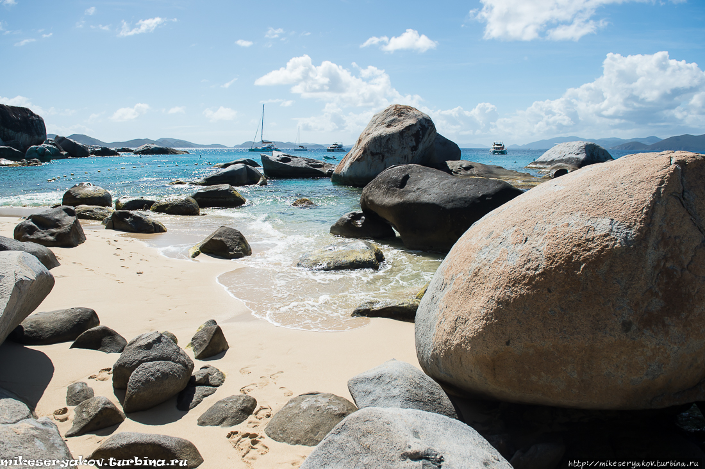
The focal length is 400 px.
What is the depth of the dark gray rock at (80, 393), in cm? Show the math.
Edges: (66, 393), (94, 393)
Real span ≈ 18.3 cm
Span in the image = 94 - 66 = 28 px
Depth = focal length · real span / span in the image = 400 · 18.3 / 28 = 261.4 cm
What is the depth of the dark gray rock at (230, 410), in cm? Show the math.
Edges: (197, 424), (256, 401)
Real span ≈ 41.2 cm
Span in the image = √((256 - 197)² + (424 - 401)²) = 63 px
Depth = focal length · real span / span in the image = 400 · 41.2 / 63 = 261.6 cm
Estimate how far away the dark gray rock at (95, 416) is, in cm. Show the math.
Edges: (65, 434), (125, 416)
Real span ≈ 37.9 cm
Span in the image = √((125 - 65)² + (434 - 416)²) = 63 px
Depth = focal length · real span / span in the image = 400 · 37.9 / 63 = 240.6 cm
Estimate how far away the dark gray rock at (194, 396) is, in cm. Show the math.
Edges: (178, 409), (209, 386)
Real span ≈ 27.1 cm
Span in the image = √((209 - 178)² + (409 - 386)²) = 39 px
Depth = focal length · real span / span in the image = 400 · 27.1 / 39 = 277.9 cm
